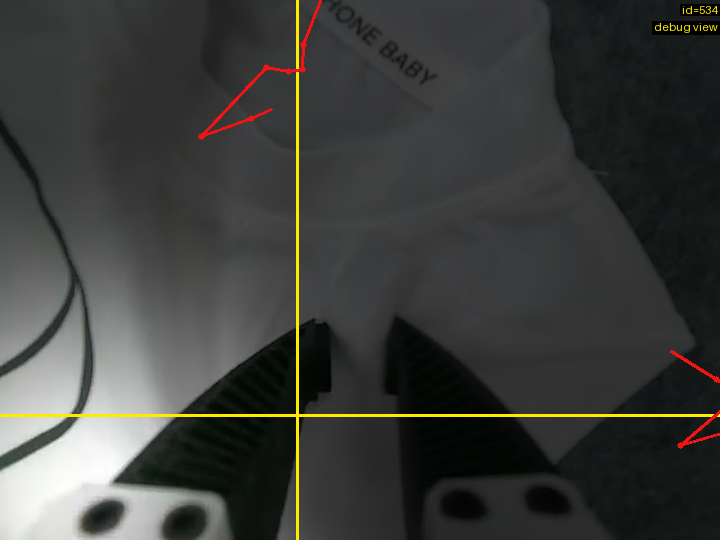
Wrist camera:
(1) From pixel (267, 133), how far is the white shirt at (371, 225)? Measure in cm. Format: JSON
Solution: {"value_cm": 3.3}
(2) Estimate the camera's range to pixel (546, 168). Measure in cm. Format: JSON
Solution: {"value_cm": 11.9}
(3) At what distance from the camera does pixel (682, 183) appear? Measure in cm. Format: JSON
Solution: {"value_cm": 12.4}
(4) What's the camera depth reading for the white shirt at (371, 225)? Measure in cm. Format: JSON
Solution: {"value_cm": 12.4}
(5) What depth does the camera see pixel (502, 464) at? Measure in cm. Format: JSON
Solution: {"value_cm": 8.5}
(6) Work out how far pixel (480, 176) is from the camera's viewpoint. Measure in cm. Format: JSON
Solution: {"value_cm": 12.1}
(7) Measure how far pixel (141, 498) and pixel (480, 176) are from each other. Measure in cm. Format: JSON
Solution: {"value_cm": 9.4}
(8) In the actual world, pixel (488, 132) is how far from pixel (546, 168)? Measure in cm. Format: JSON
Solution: {"value_cm": 1.6}
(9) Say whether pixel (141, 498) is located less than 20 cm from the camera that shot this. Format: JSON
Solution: {"value": true}
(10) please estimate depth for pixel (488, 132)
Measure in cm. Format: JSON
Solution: {"value_cm": 11.8}
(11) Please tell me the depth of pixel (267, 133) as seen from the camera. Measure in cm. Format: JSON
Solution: {"value_cm": 12.1}
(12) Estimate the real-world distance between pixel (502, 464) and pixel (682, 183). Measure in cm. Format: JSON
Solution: {"value_cm": 8.6}
